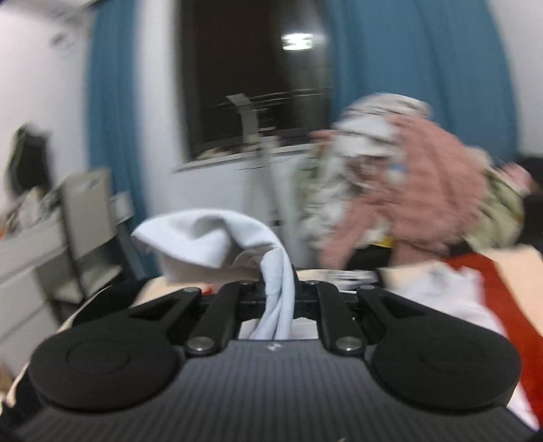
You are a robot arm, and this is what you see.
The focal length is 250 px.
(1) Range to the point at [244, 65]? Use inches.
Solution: It's roughly 56.6 in from the lens.
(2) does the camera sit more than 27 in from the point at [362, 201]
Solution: yes
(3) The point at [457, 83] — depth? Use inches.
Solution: 43.9 in, roughly.
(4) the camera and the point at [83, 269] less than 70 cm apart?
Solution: no
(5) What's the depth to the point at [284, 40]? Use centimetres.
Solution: About 136.6 cm.
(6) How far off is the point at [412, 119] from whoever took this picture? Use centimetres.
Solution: 84.9 cm.
